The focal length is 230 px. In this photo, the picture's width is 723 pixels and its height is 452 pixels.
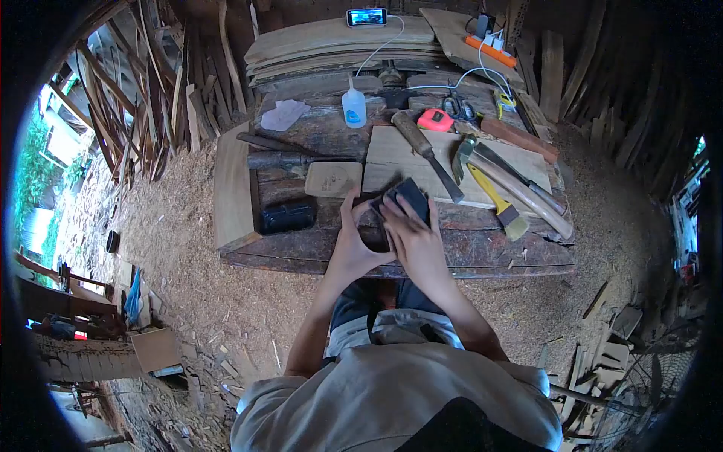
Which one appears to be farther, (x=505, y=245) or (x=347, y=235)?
(x=505, y=245)

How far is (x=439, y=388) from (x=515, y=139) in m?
0.539

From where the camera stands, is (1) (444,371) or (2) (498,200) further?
(2) (498,200)

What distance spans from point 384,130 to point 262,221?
1.031 feet

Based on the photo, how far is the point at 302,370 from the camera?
353 mm

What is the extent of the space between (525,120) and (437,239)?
492 millimetres

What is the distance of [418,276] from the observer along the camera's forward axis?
32.1 cm

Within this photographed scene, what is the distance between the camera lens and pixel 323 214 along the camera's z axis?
1.390 feet

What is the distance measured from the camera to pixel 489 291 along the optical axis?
1184 millimetres

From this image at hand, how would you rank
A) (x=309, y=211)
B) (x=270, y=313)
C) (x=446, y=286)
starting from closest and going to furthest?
(x=446, y=286)
(x=309, y=211)
(x=270, y=313)

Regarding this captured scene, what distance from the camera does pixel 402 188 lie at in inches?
15.31

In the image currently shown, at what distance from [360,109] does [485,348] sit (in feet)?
1.765

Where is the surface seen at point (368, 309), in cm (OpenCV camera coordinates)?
(1.0, 21.2, 58.8)

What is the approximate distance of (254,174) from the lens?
17.83 inches

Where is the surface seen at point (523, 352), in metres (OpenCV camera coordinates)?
(0.993, 0.771, 1.042)

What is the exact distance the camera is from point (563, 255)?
14.59 inches

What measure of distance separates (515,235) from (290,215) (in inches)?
16.84

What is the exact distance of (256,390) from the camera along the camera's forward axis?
0.256m

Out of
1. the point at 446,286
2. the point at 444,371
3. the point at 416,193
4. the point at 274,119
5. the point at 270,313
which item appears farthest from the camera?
the point at 270,313

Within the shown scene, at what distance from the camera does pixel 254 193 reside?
42.4 centimetres

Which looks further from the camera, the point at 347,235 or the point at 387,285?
the point at 387,285

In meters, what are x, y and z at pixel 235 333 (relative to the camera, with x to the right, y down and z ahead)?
(-0.815, 0.652, 1.170)

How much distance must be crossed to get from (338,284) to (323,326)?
3.56 inches
